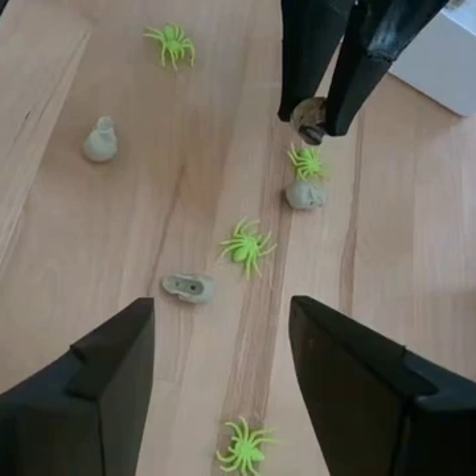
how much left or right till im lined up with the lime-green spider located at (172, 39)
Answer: 0.6 inches left
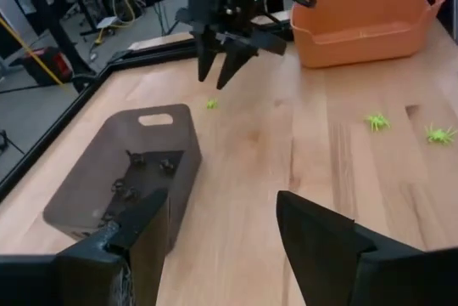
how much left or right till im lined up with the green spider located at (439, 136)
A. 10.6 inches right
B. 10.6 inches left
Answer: A
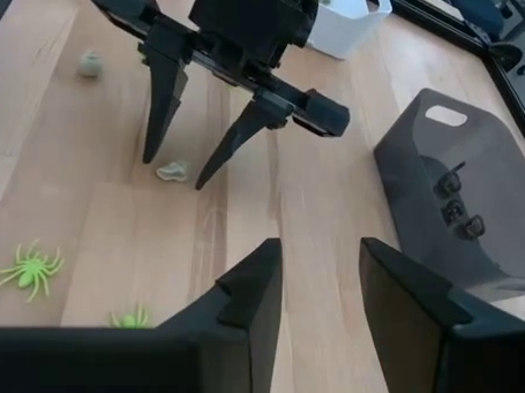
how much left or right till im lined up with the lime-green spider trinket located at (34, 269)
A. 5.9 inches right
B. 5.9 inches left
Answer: B
